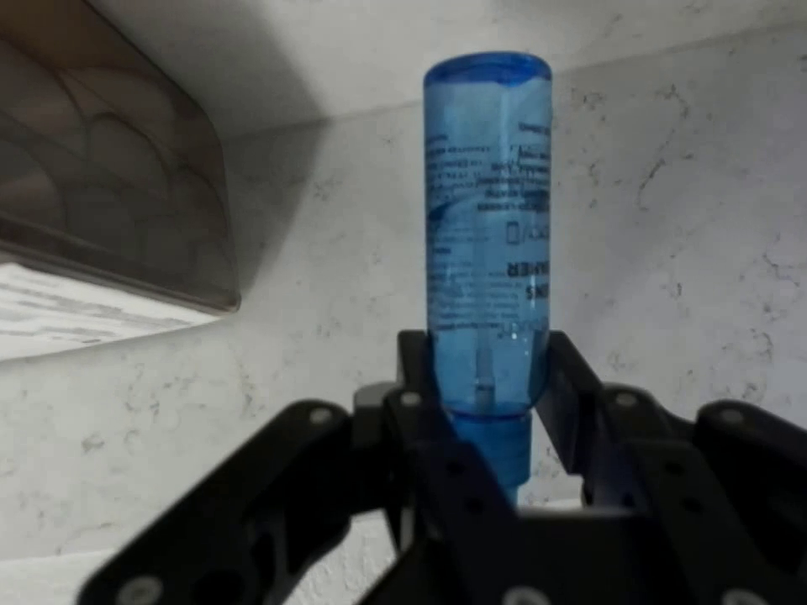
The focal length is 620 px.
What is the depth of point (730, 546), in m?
0.078
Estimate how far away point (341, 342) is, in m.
0.235
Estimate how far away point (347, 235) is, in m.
0.240
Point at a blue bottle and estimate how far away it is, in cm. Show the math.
Location: (487, 235)
Opposite edges: (426, 277), (549, 277)
Size in pixels = 549 - 426 = 123 px
True size ~ 3.0 cm
Distance from the camera = focal length * true size / size in pixels = 620 * 3.0 / 123 = 15.1 cm
